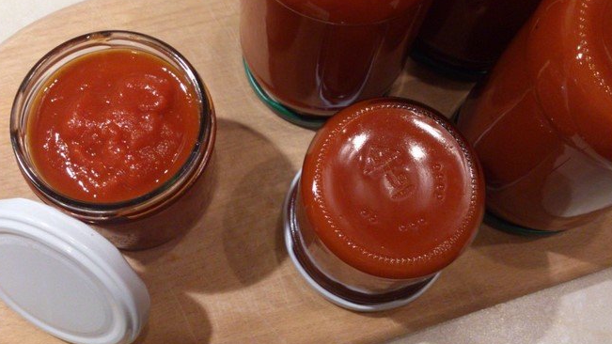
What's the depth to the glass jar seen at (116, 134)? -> I'd estimate 371 mm.
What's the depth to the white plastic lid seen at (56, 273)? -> I'd estimate 359 mm.
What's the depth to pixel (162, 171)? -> I'd estimate 373 mm.
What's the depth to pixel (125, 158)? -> I'd estimate 371 mm.
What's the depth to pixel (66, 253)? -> I'd estimate 342 mm.
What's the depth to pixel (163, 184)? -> I'd estimate 362 mm.
